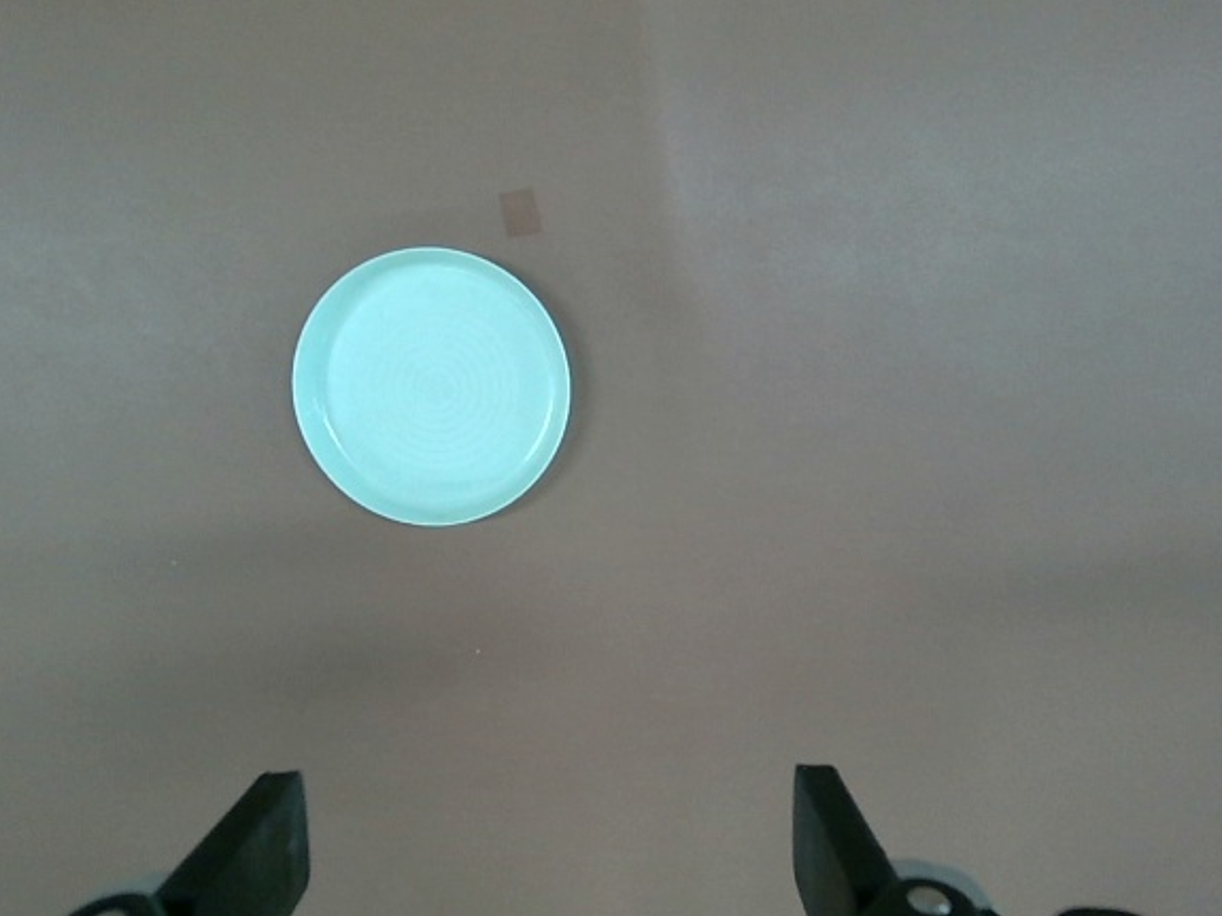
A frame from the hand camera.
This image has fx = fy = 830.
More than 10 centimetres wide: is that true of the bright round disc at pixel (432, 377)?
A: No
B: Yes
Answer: B: Yes
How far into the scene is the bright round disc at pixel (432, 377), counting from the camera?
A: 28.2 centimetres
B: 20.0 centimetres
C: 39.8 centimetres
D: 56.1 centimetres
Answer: D: 56.1 centimetres
